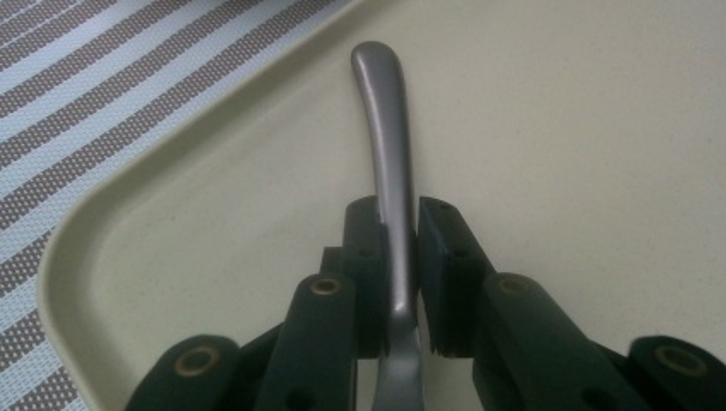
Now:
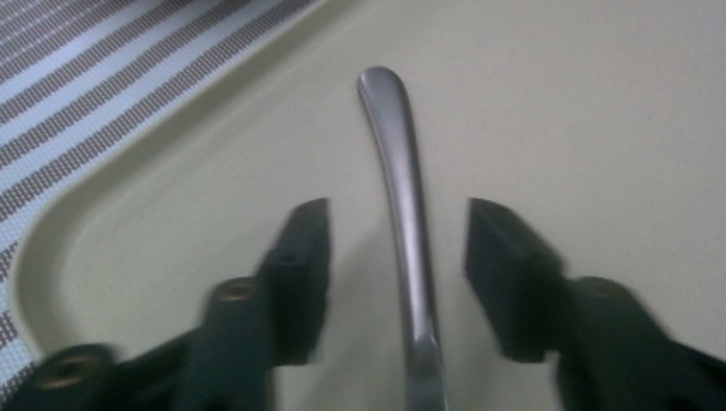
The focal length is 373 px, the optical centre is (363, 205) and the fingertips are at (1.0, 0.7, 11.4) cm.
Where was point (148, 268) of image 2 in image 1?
[180, 274]
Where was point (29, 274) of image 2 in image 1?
[58, 277]
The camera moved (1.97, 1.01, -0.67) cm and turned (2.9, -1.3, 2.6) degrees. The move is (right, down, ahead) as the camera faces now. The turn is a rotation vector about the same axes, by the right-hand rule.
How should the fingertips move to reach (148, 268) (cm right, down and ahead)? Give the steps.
Same point in image 1: (180, 274)
Lens distortion: small
With the camera's turn undone = (180, 274) rotated by (-2.9, 1.3, -2.6) degrees = (192, 301)
Parallax in x = 192 − 148 = 44 px
Pixels from centre = 192 − 363 = -171 px
Depth = (focal length × move right − pixels from centre × move ahead) ÷ parallax = (373 × 1.97 − (-171) × (-0.67)) ÷ 44 = (734.81 − 114.57) ÷ 44 = 620.24 ÷ 44 = 14.1 cm
Right of the camera = (x − centre x) × depth ÷ focal length = (148 − 363) × 14.1 ÷ 373 = -8.1 cm
Down from the camera = (y − centre y) × depth ÷ focal length = (268 − 205) × 14.1 ÷ 373 = 2.4 cm
From the fingertips = (right, down, depth) − fingertips = (-8.1, 2.4, 14.1) − (1.0, 0.7, 11.4) = (-9.1, 1.7, 2.7) cm
Would closing now pinch that exact spot? no
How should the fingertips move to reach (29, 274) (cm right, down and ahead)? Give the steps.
Same point in image 1: (58, 277)
Lens distortion: small
With the camera's turn undone = (58, 277) rotated by (-2.9, 1.3, -2.6) degrees = (72, 309)
Parallax in x = 72 − 29 = 43 px
Pixels from centre = 72 − 363 = -291 px
Depth = (focal length × move right − pixels from centre × move ahead) ÷ parallax = (373 × 1.97 − (-291) × (-0.67)) ÷ 43 = (734.81 − 194.97) ÷ 43 = 539.84 ÷ 43 = 12.6 cm
Right of the camera = (x − centre x) × depth ÷ focal length = (29 − 363) × 12.6 ÷ 373 = -11.3 cm
Down from the camera = (y − centre y) × depth ÷ focal length = (274 − 205) × 12.6 ÷ 373 = 2.3 cm
From the fingertips = (right, down, depth) − fingertips = (-11.3, 2.3, 12.6) − (1.0, 0.7, 11.4) = (-12.3, 1.6, 1.2) cm
Would closing now pinch that exact spot? no
